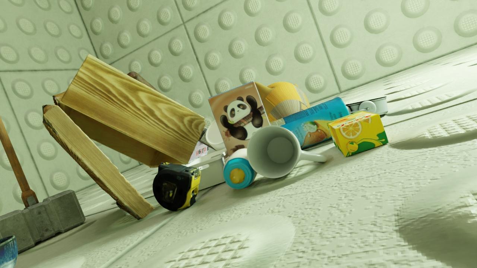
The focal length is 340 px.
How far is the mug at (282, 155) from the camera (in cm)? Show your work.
Edges: (247, 157), (326, 157)
Physical span parallel to the image plane: about 11.5 cm
Span in pixels = 326 - 247 = 79 px
Distance = focal length * physical span / span in pixels = 340 * 11.5 / 79 = 49.5 cm
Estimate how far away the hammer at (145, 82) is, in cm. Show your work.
Edges: (130, 71), (213, 148)
Physical span parallel to the image plane: about 25.8 cm
Span in pixels = sqrt((213 - 130)^2 + (148 - 71)^2) = 113 px
Distance = focal length * physical span / span in pixels = 340 * 25.8 / 113 = 77.6 cm
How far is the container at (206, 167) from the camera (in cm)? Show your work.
Edges: (186, 165), (224, 152)
Physical span parallel to the image plane: about 7.9 cm
Span in pixels = sqrt((224 - 186)^2 + (165 - 152)^2) = 40 px
Distance = focal length * physical span / span in pixels = 340 * 7.9 / 40 = 67.2 cm
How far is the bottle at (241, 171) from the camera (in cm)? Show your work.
Edges: (233, 152), (246, 187)
Physical span parallel to the image plane: about 5.6 cm
Span in pixels = sqrt((246 - 233)^2 + (187 - 152)^2) = 37 px
Distance = focal length * physical span / span in pixels = 340 * 5.6 / 37 = 51.5 cm
